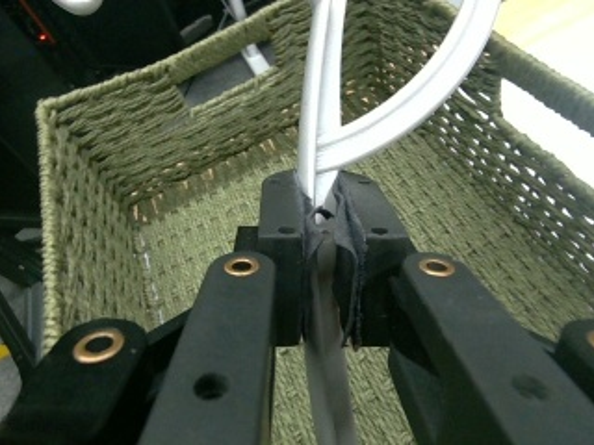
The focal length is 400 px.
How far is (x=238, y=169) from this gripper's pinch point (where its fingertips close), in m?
0.254

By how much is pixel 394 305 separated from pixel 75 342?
0.058m

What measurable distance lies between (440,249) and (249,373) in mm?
240

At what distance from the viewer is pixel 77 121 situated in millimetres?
295

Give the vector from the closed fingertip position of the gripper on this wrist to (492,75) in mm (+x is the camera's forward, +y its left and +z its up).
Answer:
(110, -100, 83)

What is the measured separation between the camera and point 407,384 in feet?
0.250

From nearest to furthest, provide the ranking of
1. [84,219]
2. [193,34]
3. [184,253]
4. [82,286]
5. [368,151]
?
[368,151]
[82,286]
[84,219]
[184,253]
[193,34]

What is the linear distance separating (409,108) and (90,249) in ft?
0.691

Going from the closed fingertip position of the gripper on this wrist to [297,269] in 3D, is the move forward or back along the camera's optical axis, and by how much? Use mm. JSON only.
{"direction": "back", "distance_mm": 28}

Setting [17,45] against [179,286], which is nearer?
[179,286]

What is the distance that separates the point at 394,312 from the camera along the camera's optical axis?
0.083 meters

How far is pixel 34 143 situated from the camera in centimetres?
118.5

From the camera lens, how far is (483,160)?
0.270 m

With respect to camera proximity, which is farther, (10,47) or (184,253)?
(10,47)

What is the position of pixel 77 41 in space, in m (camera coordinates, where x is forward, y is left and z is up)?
(1.503, 0.835, 0.687)

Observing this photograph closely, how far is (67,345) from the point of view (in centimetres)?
6.1

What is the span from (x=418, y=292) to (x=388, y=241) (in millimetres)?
14

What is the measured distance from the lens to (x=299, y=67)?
0.332 m

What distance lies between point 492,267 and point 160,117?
10.40 inches

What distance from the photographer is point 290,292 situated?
0.278ft

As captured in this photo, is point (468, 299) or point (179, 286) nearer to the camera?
point (468, 299)

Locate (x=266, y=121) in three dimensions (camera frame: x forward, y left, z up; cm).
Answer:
(35.0, 2.7, 8.8)

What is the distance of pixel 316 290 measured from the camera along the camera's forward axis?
96mm

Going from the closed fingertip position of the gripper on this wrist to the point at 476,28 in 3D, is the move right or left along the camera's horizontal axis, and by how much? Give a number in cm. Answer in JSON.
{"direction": "right", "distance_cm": 3.4}

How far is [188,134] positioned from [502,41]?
0.233 meters

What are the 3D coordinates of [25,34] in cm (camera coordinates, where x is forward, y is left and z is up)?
(108.4, 74.7, 51.7)

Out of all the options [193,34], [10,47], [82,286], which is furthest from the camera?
[193,34]
